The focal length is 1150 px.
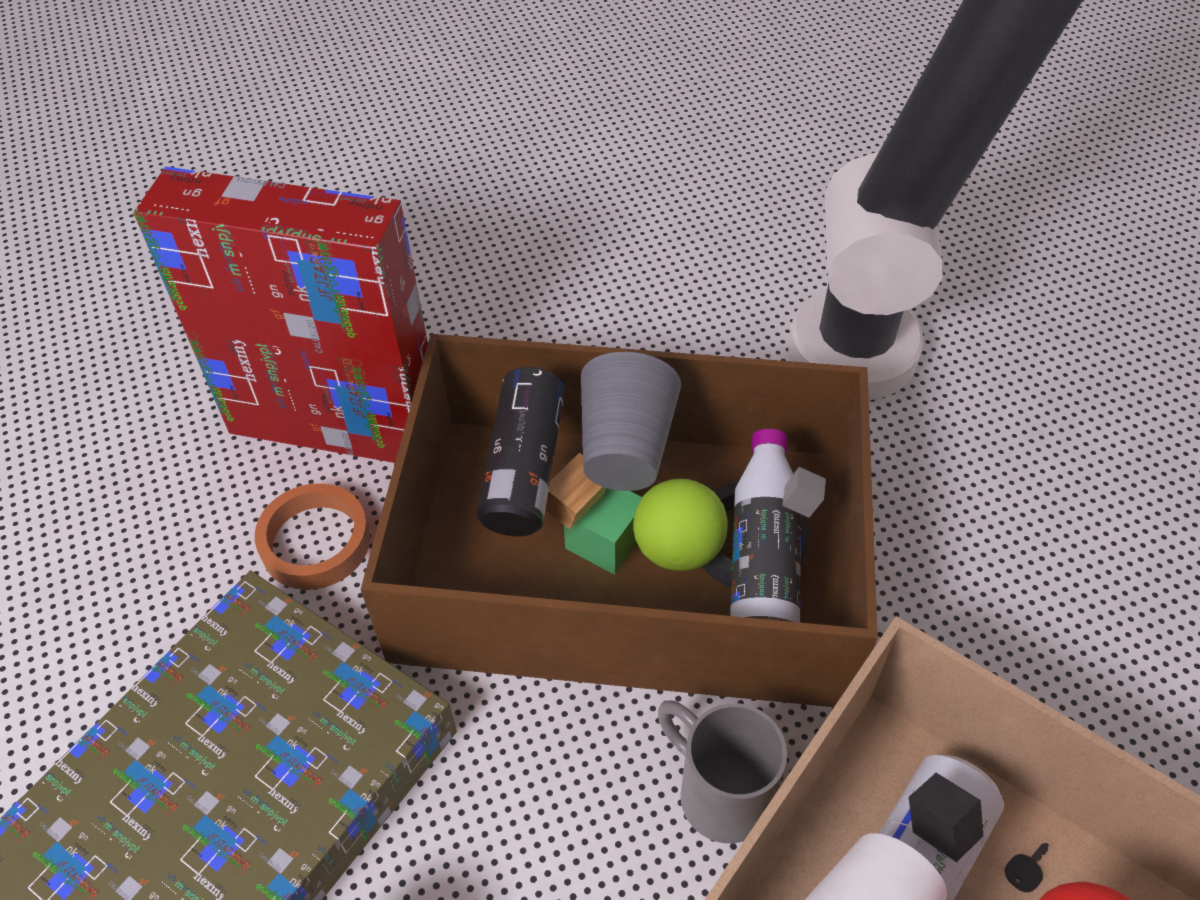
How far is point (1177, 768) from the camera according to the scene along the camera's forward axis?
2.907 feet

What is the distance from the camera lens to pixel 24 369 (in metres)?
1.15

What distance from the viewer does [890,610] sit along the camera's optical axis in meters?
0.97

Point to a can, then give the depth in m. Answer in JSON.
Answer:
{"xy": [521, 452], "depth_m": 0.906}

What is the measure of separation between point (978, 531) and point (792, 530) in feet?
0.67

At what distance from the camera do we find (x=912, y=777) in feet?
2.89

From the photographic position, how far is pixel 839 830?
0.86 meters

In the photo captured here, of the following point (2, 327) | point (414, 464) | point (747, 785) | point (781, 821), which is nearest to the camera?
point (781, 821)

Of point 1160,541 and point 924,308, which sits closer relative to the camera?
point 1160,541

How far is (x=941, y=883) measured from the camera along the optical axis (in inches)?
28.34

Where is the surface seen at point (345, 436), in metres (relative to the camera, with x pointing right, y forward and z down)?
(-0.234, 1.054, -0.012)

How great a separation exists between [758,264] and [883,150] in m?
0.29

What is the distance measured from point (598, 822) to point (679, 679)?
12.6cm

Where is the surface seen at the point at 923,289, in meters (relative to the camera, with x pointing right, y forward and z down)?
(0.282, 0.998, -0.140)

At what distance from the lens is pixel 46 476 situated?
3.499 ft

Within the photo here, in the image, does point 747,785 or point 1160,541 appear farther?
point 1160,541

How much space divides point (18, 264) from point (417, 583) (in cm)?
62.0

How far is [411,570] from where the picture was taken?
98.1cm
